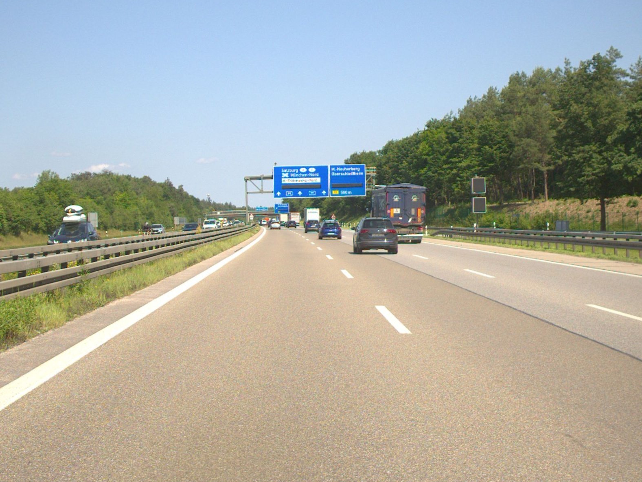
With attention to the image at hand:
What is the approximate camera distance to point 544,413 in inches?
427

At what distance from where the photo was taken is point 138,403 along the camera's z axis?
37.1ft

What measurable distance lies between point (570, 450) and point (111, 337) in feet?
30.1

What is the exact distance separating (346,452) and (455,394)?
3.28 meters

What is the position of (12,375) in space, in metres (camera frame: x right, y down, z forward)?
(-2.94, 1.27, 13.28)

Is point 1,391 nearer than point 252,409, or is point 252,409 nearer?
point 252,409

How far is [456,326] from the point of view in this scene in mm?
19318

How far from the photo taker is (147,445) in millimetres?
9190

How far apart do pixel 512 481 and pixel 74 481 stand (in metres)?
2.51

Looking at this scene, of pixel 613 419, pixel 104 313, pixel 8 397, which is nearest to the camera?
pixel 613 419

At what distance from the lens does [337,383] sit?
501 inches

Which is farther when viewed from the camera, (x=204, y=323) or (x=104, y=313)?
(x=104, y=313)

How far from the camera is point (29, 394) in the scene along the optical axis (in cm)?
1181

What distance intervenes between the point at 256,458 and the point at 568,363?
6.58 m

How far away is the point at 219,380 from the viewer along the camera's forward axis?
12.8 meters

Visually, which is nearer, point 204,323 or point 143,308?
point 204,323

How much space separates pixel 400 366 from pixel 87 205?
61.3 metres

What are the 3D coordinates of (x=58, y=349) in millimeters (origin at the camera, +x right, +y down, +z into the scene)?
(-2981, 1222, 15825)

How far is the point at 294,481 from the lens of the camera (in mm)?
7973

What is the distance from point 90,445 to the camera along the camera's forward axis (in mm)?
9135

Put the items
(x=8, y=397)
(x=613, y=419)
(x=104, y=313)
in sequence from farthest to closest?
1. (x=104, y=313)
2. (x=8, y=397)
3. (x=613, y=419)

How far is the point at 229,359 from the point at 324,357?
105 cm

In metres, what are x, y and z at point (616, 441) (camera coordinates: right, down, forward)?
(2.02, 1.35, 9.52)
